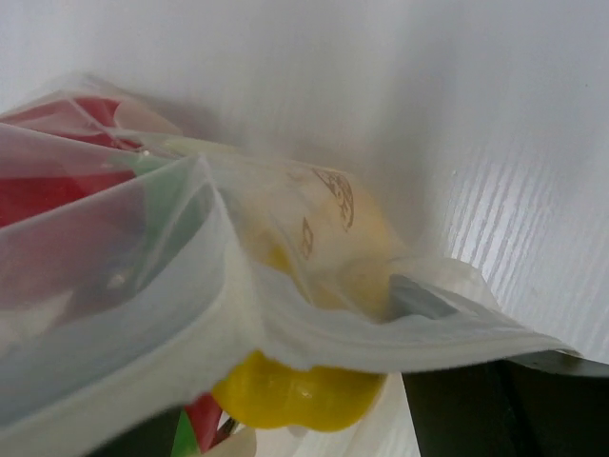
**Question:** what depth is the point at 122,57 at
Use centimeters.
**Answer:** About 18.1 centimeters.

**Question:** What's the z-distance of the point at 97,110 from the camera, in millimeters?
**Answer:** 171 millimeters from the camera.

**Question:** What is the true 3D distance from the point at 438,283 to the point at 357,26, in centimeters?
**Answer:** Just about 11.9 centimeters.

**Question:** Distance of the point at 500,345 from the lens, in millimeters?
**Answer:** Around 80 millimeters.

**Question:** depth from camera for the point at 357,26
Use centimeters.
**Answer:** Estimated at 15.6 centimeters.

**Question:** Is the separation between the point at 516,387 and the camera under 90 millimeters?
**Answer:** Yes

